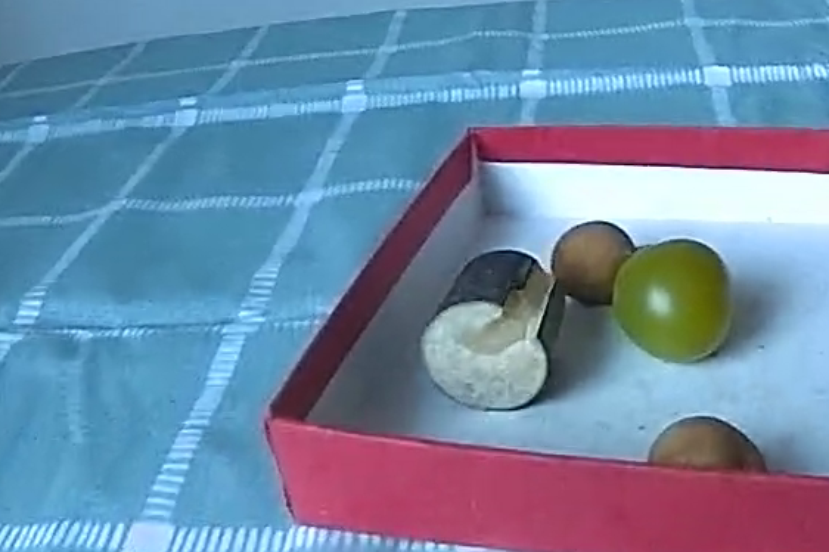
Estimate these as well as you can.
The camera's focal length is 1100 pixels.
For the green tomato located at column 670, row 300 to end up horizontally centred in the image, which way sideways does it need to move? left
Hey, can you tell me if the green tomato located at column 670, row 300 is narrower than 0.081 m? yep
